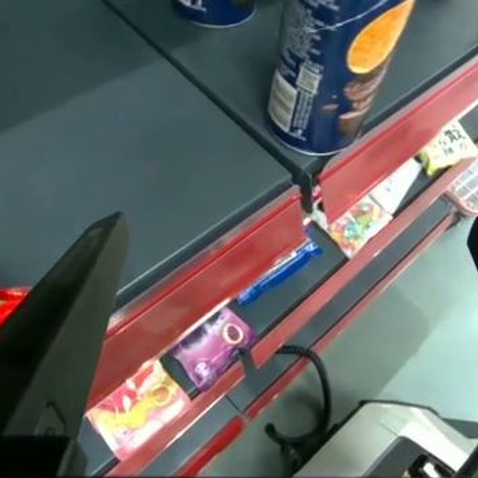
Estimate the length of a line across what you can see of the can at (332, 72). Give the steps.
Physical size: about 5.9 cm
Opposite edges: (277, 63), (381, 80)
Size in the image = sqrt((381 - 277)^2 + (80 - 63)^2) = 105 px
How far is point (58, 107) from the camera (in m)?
0.28
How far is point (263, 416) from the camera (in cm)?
106.9
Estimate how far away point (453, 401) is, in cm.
120.4
